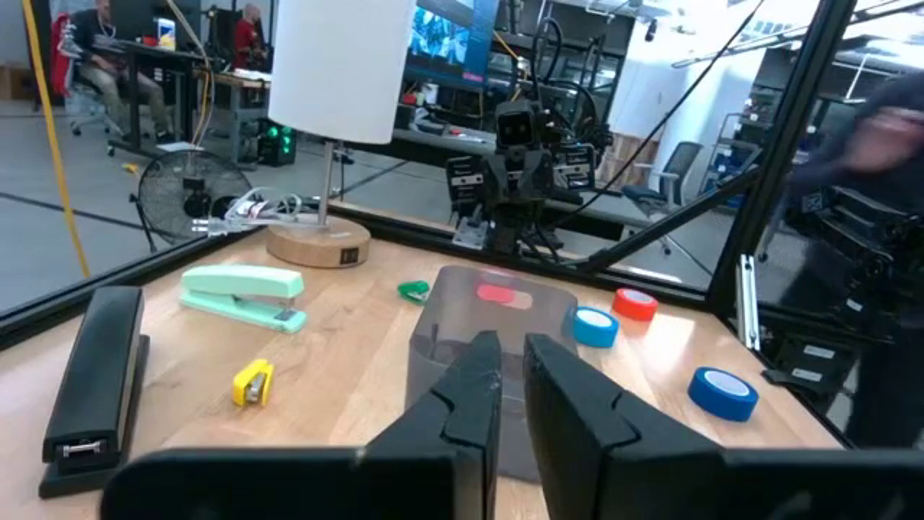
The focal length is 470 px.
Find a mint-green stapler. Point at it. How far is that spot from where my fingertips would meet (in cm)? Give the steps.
Where the fingertips would meet: at (509, 346), depth ~ 11.0 cm
Mint-green stapler: at (223, 288), depth ~ 44.0 cm
Forward = object depth - fingertip depth = 44.0 - 11.0 = 33.0 cm
Right of the fingertips ~ -24.0 cm
Down from the fingertips ~ 0.3 cm
Total distance = sqrt(forward**2 + right**2 + down**2) = sqrt(33.0**2 + (-24.0)**2 + 0.3**2) = 40.8 cm
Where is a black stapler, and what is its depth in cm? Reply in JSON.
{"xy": [88, 435], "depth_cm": 25.1}
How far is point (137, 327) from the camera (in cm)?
33.1
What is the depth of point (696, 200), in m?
0.71
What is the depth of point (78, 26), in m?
3.57
